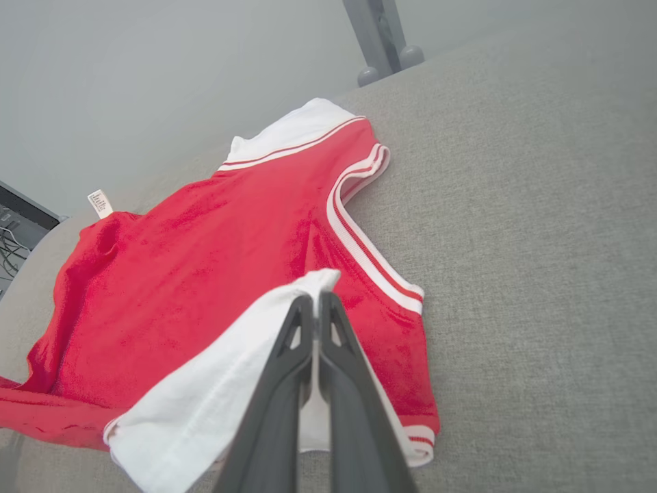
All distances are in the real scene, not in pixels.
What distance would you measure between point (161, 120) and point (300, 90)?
30.6 centimetres

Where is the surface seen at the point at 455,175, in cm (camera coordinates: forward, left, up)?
(23.3, -8.4, 4.6)

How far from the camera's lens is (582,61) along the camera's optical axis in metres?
0.251

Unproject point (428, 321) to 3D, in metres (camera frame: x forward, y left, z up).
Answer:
(0.185, -0.054, -0.041)

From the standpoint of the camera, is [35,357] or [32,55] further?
[32,55]

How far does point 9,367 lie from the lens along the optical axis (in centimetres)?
36.9

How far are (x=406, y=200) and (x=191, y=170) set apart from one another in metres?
0.304

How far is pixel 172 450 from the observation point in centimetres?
12.0

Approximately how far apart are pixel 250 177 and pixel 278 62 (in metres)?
0.399

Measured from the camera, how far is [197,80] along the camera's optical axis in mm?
648

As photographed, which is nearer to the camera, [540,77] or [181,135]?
[540,77]

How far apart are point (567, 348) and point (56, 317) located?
0.427 meters

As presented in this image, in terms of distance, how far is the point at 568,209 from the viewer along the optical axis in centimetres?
18.9

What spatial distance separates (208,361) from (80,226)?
533mm

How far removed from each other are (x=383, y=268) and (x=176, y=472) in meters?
0.145

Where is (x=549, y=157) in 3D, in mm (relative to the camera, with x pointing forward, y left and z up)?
(212, -133, 53)

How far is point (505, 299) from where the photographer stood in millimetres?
175

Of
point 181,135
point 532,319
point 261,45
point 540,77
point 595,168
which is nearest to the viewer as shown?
point 532,319

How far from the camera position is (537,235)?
18.7cm

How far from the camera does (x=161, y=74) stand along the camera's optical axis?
63.8 centimetres

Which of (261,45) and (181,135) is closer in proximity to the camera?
(261,45)

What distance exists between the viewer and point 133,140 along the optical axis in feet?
2.488

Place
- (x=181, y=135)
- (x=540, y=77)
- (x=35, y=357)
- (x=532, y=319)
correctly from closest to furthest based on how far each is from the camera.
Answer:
(x=532, y=319) → (x=540, y=77) → (x=35, y=357) → (x=181, y=135)
